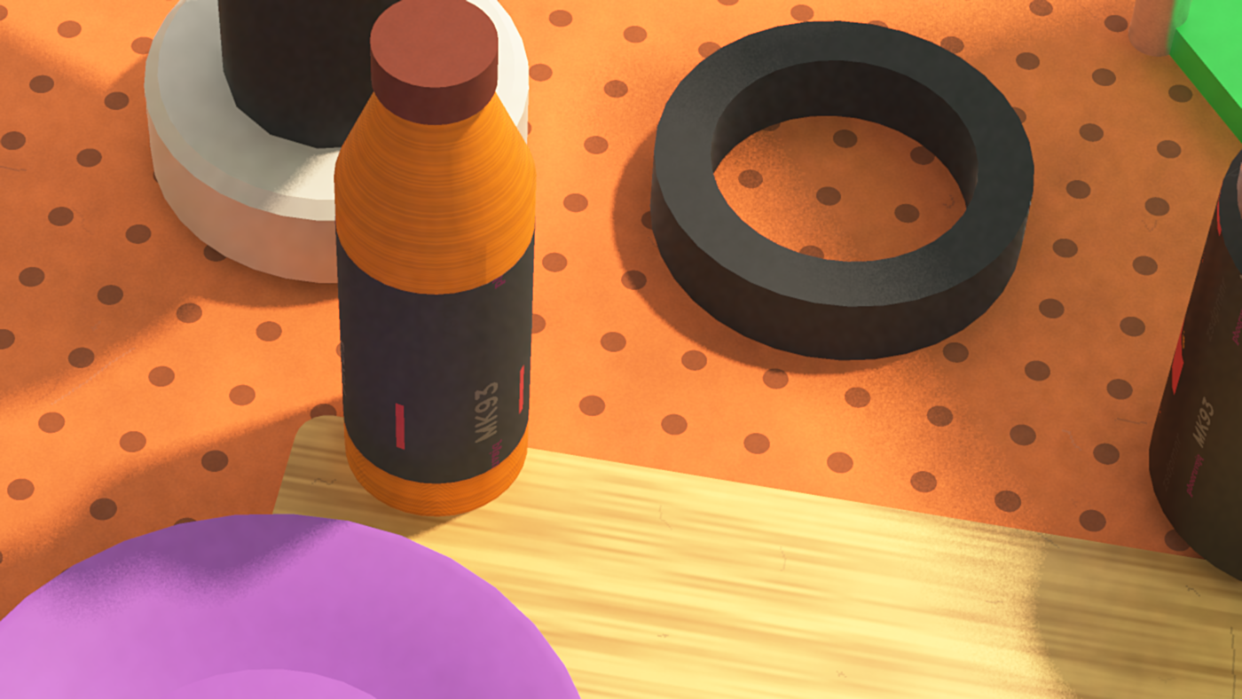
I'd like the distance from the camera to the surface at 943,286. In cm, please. 90.3
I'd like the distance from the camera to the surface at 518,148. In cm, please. 79.7
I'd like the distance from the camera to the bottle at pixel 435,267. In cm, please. 79.5
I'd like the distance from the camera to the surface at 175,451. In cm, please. 88.8
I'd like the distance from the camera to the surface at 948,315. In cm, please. 91.4
